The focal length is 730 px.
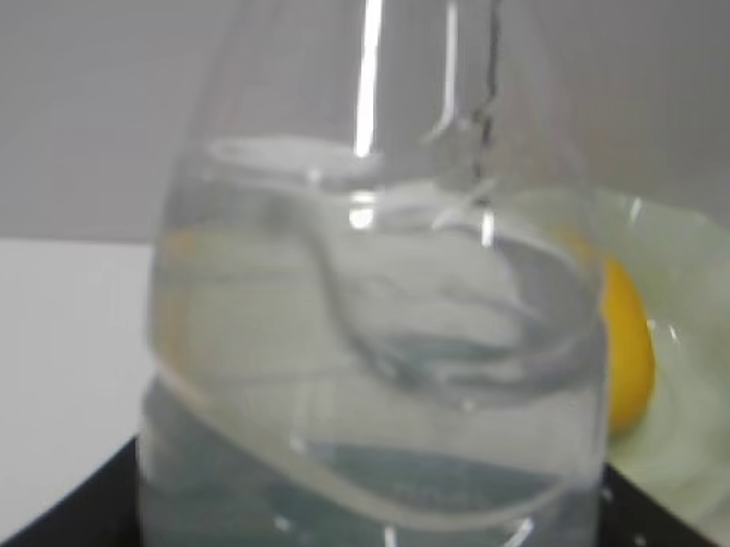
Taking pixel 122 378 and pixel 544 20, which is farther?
pixel 122 378

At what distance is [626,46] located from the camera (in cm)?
34.5

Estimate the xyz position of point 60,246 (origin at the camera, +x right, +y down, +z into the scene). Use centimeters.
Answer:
(-19.6, -1.8, 46.4)

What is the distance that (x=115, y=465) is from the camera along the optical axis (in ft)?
0.312

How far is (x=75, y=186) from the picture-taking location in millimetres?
435

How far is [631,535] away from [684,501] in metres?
0.291

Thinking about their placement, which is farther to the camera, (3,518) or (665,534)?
(3,518)

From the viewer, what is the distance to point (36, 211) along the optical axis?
45.1cm

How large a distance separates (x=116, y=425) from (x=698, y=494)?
278 mm

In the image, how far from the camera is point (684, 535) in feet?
0.271

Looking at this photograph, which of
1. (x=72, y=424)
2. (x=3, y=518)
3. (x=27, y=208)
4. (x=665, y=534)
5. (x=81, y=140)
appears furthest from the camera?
(x=27, y=208)

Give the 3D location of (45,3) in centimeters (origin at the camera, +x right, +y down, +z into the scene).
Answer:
(-15.1, -12.7, 34.1)

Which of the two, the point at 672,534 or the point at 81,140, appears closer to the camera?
the point at 672,534

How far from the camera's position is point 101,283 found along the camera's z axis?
440 mm

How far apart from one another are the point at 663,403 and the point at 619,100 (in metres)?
0.155

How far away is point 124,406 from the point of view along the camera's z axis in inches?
14.69

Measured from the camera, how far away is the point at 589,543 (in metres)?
0.089

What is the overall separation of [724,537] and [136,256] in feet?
1.155

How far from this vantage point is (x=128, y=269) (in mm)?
450

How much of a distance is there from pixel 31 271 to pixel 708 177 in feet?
1.296

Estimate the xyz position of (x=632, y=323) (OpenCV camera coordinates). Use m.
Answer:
(0.132, 0.024, 0.368)

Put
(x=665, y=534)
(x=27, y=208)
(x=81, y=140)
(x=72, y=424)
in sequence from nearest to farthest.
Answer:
1. (x=665, y=534)
2. (x=72, y=424)
3. (x=81, y=140)
4. (x=27, y=208)

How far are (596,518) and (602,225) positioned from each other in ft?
1.137
